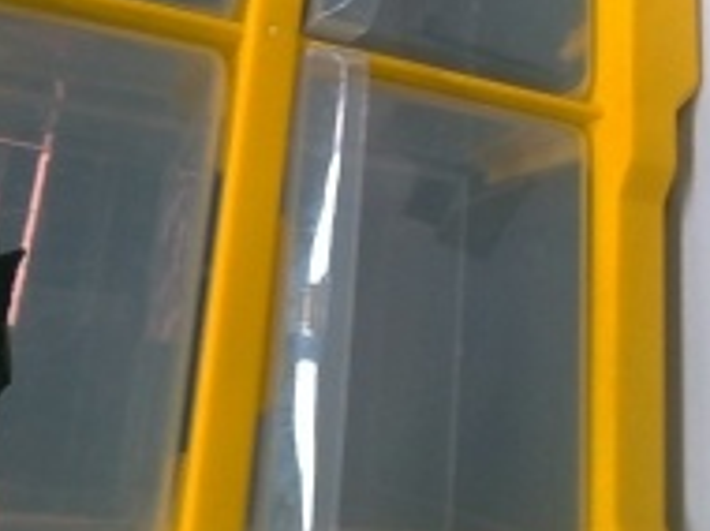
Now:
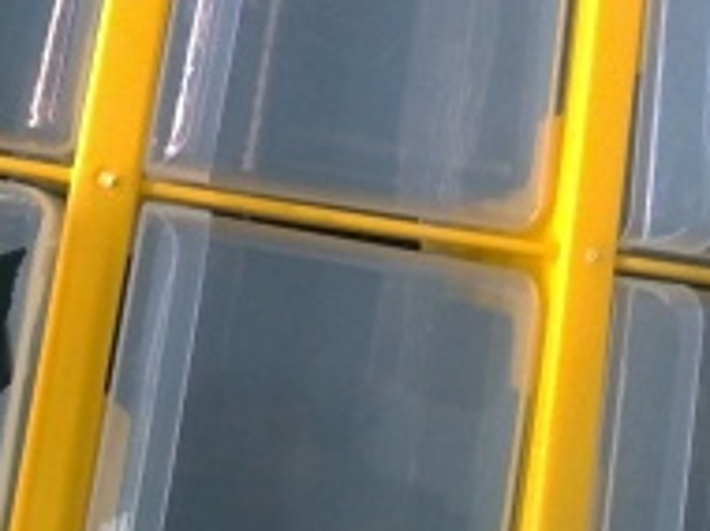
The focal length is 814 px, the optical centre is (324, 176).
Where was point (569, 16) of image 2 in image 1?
[191, 350]
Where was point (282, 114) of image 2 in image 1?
out of view
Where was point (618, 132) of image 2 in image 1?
[231, 482]
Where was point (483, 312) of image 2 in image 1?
out of view
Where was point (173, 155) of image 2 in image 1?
out of view
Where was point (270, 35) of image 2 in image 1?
out of view
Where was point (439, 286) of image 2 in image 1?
out of view
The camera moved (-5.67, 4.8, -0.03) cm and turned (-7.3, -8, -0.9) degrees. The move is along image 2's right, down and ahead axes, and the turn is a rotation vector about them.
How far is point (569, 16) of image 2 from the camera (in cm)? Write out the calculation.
In image 1: (191, 350)
Lens distortion: small
Corrected for the turn = (191, 350) rotated by (7.3, 8, 0.9) degrees = (306, 241)
Shift in x = 306 − 569 = -263 px
Pixels from centre = 306 − 324 = -18 px
Depth = (focal length × move right − pixels from centre × move ahead) / shift = (814 × (-5.67) − (-18) × (-0.03)) / (-263) = (-4615.38 − 0.54) / (-263) = -4615.92 / (-263) = 17.6 cm
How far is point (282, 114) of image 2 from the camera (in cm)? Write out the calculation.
In image 1: out of view, so can't triangulate
Depth by eye ≈ 15.7 cm
